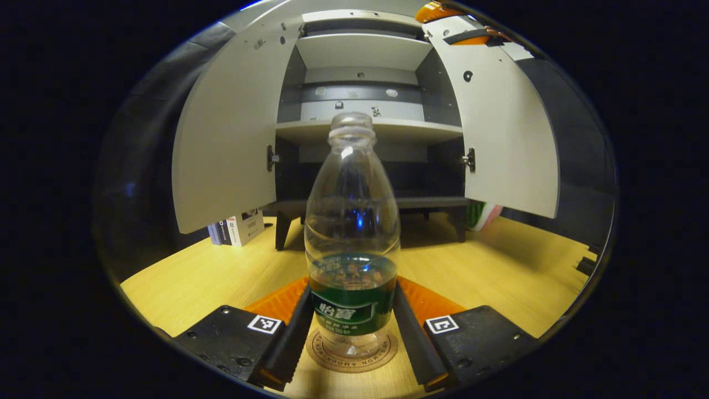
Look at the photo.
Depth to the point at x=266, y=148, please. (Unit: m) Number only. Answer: 0.318
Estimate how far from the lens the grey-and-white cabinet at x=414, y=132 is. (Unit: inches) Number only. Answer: 15.9
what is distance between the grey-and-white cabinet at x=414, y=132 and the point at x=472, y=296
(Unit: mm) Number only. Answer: 434
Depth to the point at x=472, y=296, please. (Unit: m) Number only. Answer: 0.209
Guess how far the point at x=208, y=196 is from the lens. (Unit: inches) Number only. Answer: 6.5
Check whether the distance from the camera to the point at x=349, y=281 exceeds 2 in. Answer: Yes.
